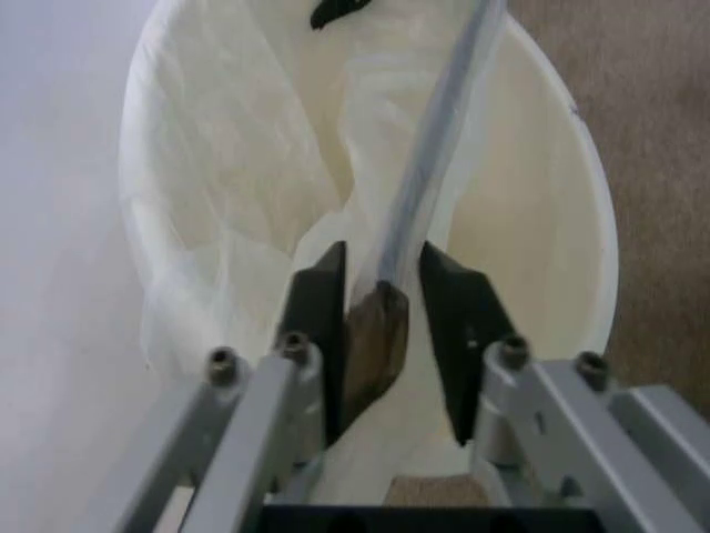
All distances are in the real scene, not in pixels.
- What's the straight distance from the spot at <29, 48> over to the spot at <78, 353>?
- about 21.6 cm
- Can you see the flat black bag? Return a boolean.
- false
- Where in the image do you see the bin, and how far from the camera (in centimetres)?
- <577, 222>, 22.1 cm
- Give me the direct distance from the spot at <38, 160> to the spot at <691, 262>.
- about 68.0 cm
